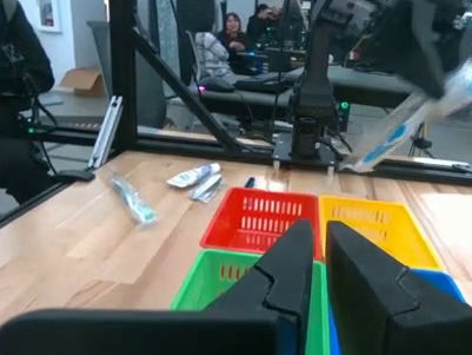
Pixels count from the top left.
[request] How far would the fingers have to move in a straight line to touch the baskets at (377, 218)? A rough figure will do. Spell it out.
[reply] Sixteen inches
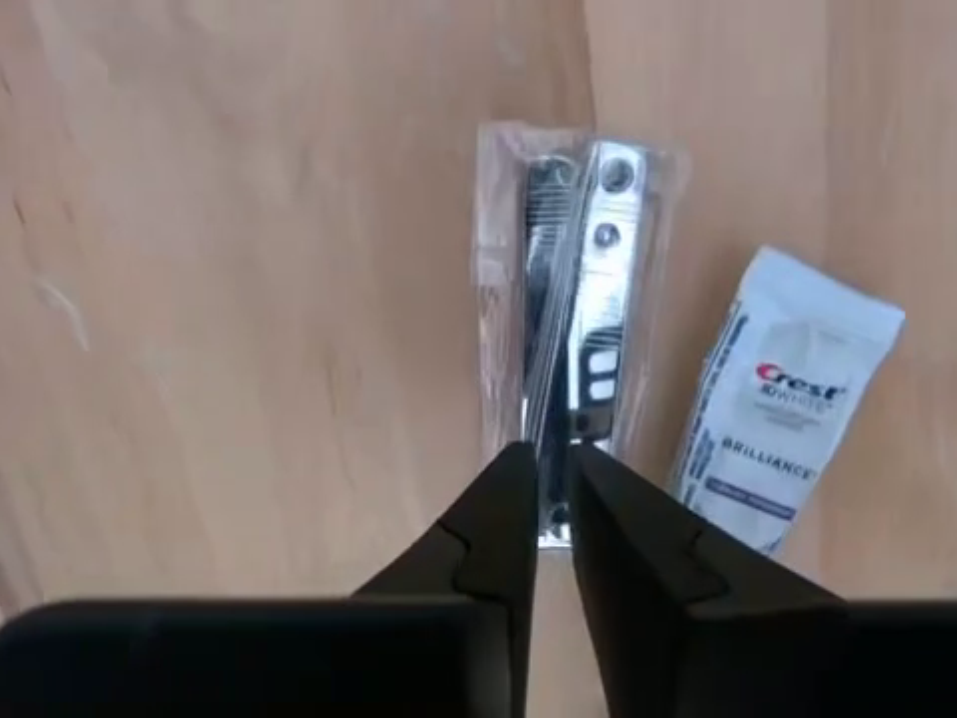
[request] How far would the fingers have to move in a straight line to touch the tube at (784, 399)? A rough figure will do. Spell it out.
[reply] Two inches
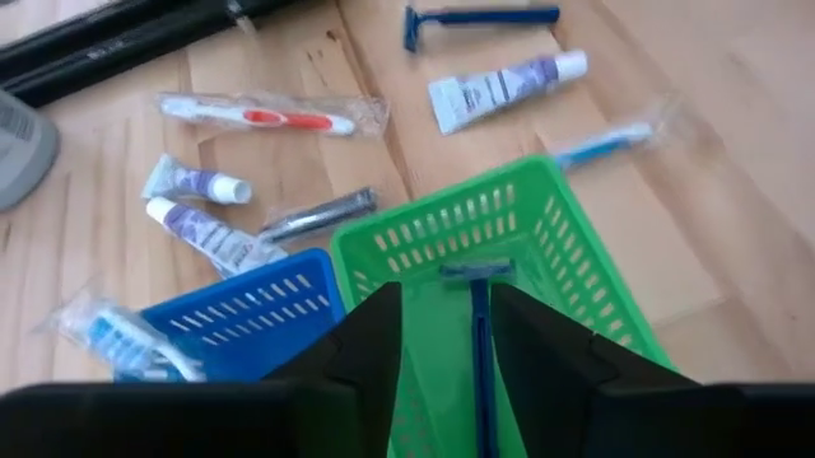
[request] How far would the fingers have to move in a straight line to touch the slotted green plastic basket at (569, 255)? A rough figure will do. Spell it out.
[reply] Four inches
